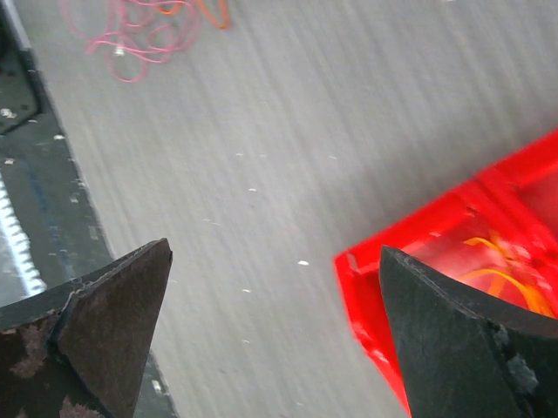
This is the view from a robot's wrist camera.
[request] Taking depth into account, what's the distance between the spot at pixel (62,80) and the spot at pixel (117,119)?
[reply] 3.2 inches
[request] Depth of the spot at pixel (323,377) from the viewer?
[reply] 13.4 inches
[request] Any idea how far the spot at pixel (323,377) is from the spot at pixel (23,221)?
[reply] 14.5 inches
